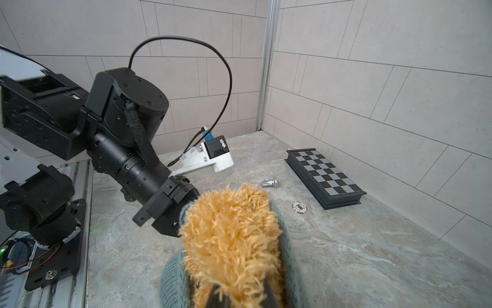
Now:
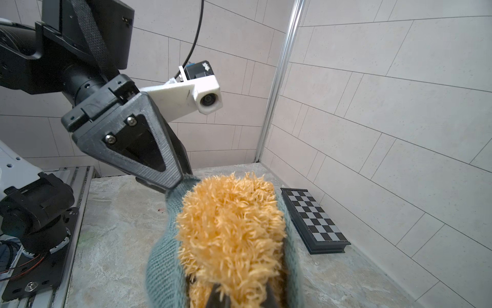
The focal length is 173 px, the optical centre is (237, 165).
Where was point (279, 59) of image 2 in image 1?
[268, 8]
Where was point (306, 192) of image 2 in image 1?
[314, 150]
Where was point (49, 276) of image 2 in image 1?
[67, 263]
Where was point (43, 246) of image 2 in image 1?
[55, 237]
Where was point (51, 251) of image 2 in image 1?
[64, 241]
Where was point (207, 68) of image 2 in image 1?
moved
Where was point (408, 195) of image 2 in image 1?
[428, 130]
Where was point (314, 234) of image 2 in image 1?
[327, 189]
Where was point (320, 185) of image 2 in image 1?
[328, 140]
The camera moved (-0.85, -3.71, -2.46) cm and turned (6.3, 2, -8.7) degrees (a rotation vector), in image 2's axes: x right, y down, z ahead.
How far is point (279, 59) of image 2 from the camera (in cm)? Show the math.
Match in image 1: (268, 8)
Lens distortion: small, but non-square pixels can throw off triangulation
Depth by eye: about 78.0 cm
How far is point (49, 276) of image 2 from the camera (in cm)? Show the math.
Match in image 1: (67, 263)
Lens distortion: small, but non-square pixels can throw off triangulation
Depth by eye: about 32.3 cm
